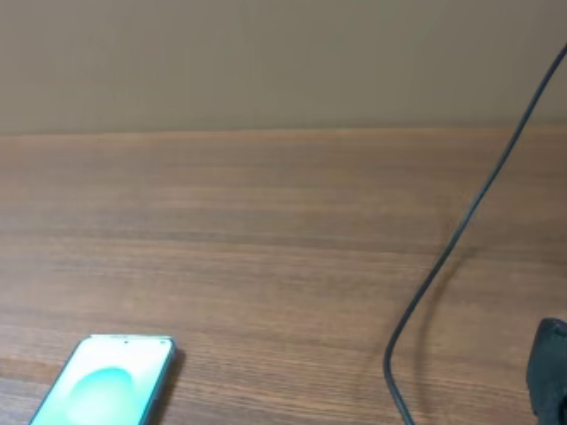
Query: Along the approach direction, how far must the gripper still advance to reach the phone in centimeters? Answer in a sentence.
Result: To be level with the phone, the gripper must still advance 14.3 cm.
Query: I need to point straight at the phone. How much left/right, how much up/down in centimeters? Answer in a sentence.
Result: The alignment correction needed for the phone in the gripper's own frame is 9.6 cm left and 19.5 cm down.
